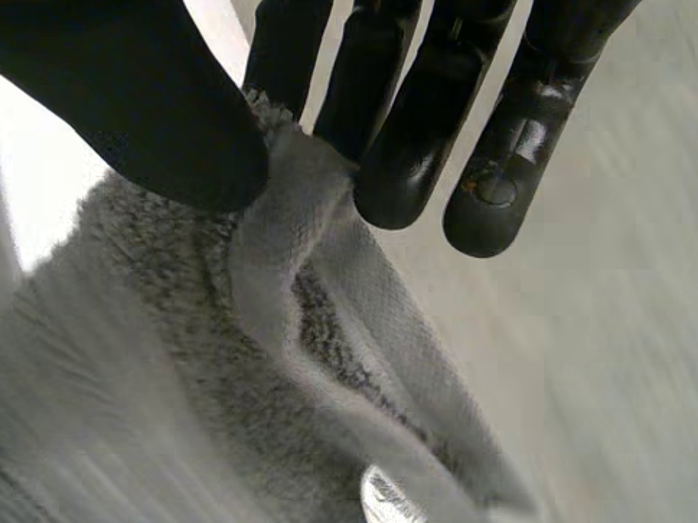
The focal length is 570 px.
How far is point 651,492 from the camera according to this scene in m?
0.57

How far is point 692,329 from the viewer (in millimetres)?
546

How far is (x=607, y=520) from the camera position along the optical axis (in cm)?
58.3

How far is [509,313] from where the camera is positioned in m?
0.61

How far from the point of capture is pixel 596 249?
578mm

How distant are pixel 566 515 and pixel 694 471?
12.6 cm

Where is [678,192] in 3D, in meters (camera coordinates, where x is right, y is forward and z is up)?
(0.305, 0.546, 0.065)

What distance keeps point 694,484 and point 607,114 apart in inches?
14.05

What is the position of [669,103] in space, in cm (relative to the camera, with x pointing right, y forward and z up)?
(30.0, 54.7, 14.9)

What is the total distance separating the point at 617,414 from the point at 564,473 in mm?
82

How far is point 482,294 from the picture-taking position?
0.63 meters

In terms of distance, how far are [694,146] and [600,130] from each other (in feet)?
0.26

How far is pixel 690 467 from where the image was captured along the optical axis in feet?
1.82

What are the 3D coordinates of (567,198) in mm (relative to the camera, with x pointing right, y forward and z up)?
(219, 587, 64)

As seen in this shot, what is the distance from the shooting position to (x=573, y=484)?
23.39 inches

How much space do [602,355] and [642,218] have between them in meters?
0.14

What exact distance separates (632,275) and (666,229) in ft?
0.17

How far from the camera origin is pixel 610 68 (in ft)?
1.85
